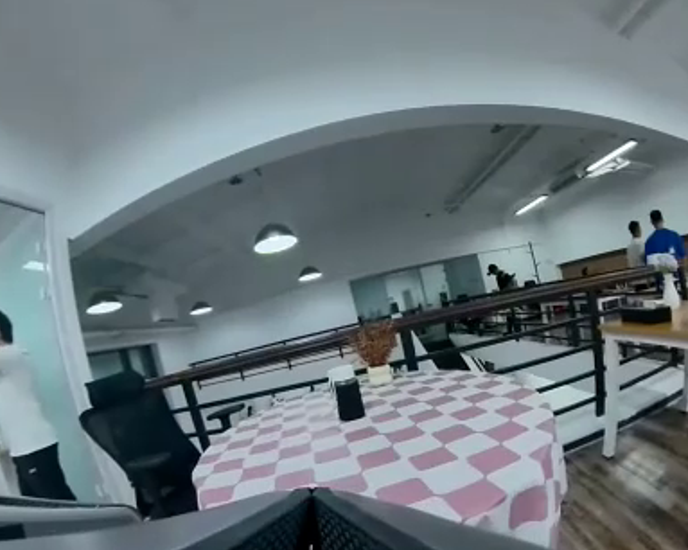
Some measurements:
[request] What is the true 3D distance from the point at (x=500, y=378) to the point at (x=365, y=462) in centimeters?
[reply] 57.4 centimeters
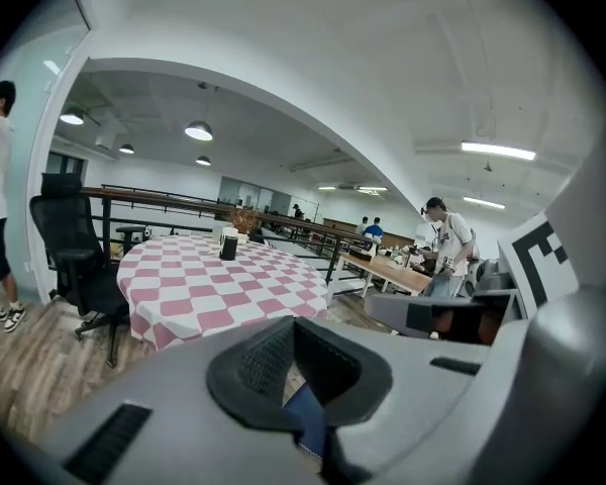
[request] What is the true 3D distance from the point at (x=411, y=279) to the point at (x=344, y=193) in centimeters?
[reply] 557.2 centimeters
